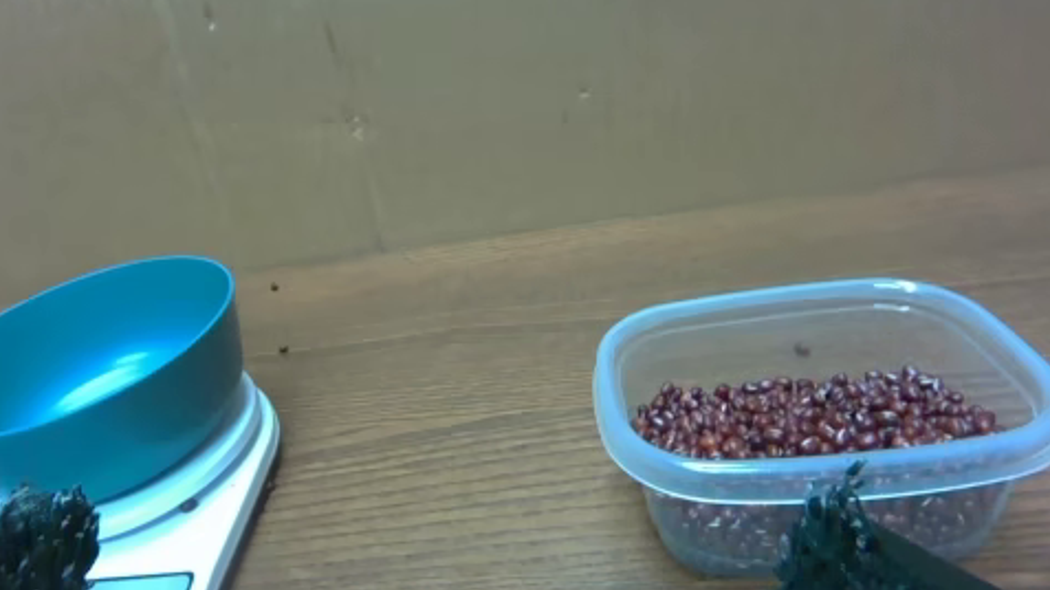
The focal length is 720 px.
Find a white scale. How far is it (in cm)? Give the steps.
Pixel: (175, 527)
Edges: (109, 500), (236, 556)
Size in the image = √((236 − 109)² + (556 − 500)²) = 139 px
Physical size ≈ 6.8 cm
Depth = focal length × physical size ÷ size in the image = 720 × 6.8 ÷ 139 = 35.2 cm
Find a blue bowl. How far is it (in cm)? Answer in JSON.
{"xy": [130, 324], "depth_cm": 44.4}
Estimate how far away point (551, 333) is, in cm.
47.1
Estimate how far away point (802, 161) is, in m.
0.57
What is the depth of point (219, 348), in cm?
35.6
